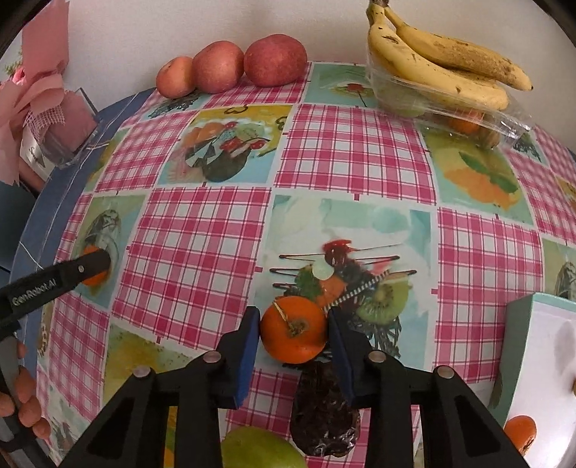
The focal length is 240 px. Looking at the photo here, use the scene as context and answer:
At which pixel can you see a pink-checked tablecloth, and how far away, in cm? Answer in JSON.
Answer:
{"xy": [361, 151], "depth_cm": 18.1}

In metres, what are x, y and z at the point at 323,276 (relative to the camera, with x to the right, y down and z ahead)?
(0.023, 0.027, 0.145)

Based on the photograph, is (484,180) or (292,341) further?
(484,180)

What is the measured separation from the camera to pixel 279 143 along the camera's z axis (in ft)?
0.652

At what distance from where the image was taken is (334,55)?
27.1 cm

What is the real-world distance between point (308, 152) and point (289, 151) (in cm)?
1.6

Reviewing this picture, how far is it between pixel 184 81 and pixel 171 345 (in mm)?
334

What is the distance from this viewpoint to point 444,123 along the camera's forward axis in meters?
0.190

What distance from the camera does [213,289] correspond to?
0.497 feet

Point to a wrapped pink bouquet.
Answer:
(28,101)

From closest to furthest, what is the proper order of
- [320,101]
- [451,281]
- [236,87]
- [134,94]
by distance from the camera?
[451,281], [320,101], [236,87], [134,94]

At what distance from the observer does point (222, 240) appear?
0.544ft

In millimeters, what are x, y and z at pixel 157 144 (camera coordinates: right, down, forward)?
(-153, -109, 233)

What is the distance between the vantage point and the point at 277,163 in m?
0.188

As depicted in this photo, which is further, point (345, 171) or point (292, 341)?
point (345, 171)

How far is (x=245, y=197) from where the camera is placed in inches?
7.00

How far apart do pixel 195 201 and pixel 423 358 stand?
0.674 ft

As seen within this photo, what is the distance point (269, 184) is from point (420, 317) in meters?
0.145

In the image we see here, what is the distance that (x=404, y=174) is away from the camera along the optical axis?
165 mm
